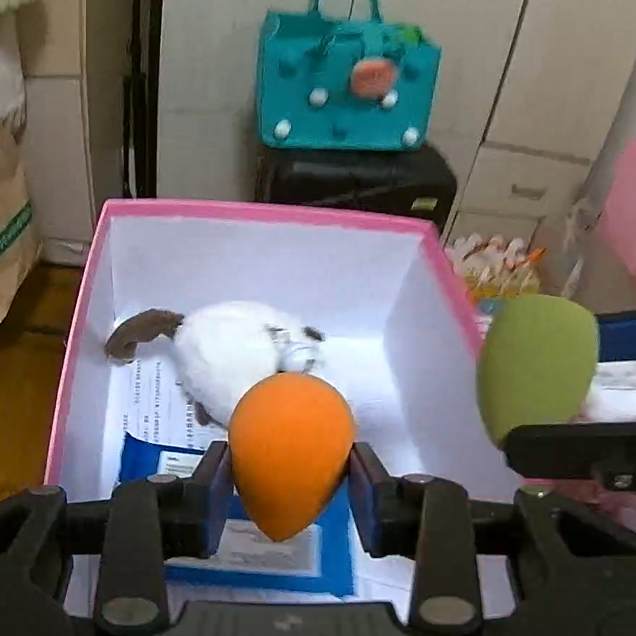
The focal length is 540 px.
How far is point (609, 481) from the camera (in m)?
0.122
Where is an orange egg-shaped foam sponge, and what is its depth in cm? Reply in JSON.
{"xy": [289, 454], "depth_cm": 14.6}
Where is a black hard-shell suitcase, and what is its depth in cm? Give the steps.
Pixel: (358, 180)
Opposite edges: (257, 159), (456, 191)
Size in pixels = sqrt((456 - 257)^2 + (191 - 159)^2) = 202 px
True size ≈ 36.6 cm
Distance from the camera = focal length * true size / size in pixels = 540 * 36.6 / 202 = 97.8 cm
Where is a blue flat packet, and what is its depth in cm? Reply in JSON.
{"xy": [336, 556], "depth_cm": 27.0}
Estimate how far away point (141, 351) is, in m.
0.366
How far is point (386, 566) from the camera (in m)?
0.282
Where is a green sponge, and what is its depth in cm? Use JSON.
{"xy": [538, 364], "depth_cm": 15.1}
